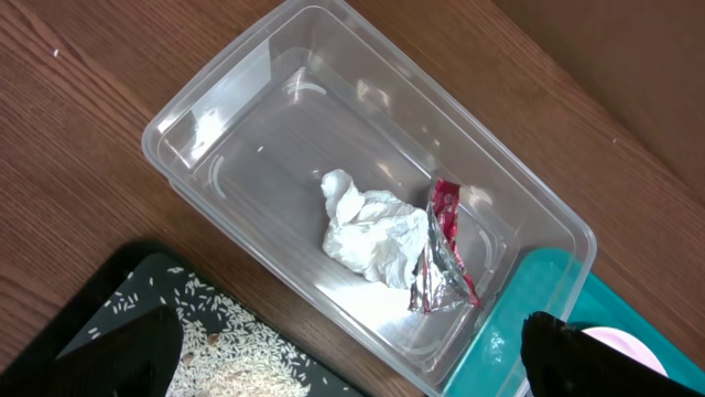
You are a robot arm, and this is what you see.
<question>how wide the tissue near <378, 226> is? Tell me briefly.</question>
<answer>Around 89 millimetres across.</answer>
